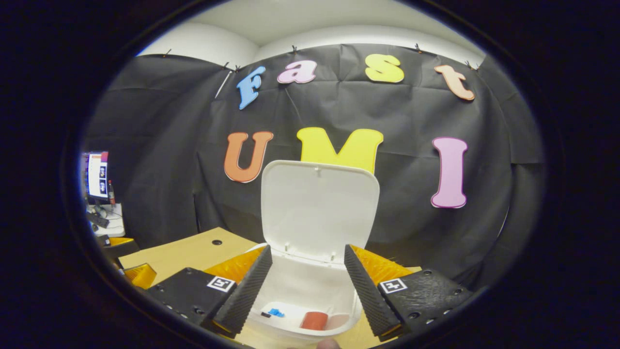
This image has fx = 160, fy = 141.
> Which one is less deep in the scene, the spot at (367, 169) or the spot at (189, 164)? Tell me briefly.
The spot at (367, 169) is in front.
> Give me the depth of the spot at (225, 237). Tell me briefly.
706 mm or so.
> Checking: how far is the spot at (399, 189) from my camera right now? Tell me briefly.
Depth: 496 mm.
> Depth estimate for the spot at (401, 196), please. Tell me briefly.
Roughly 492 mm from the viewpoint.
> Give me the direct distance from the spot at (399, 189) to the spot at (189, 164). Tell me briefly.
Just about 1237 mm.
